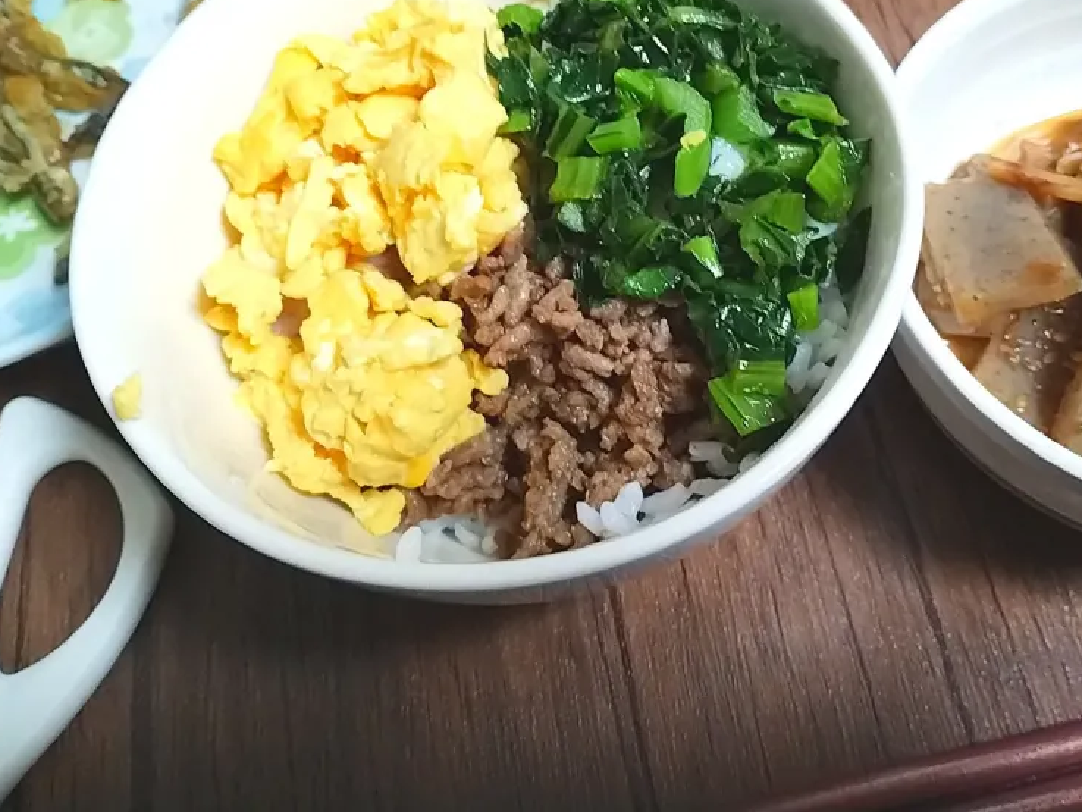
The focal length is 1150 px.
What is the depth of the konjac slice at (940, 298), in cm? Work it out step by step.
Opposite edges: (922, 247), (1005, 322)
Physical span: about 2.5 cm
Span in the image = sqrt((1005 - 922)^2 + (322 - 247)^2) = 112 px
Depth = focal length * physical span / span in the image = 1150 * 2.5 / 112 = 25.7 cm
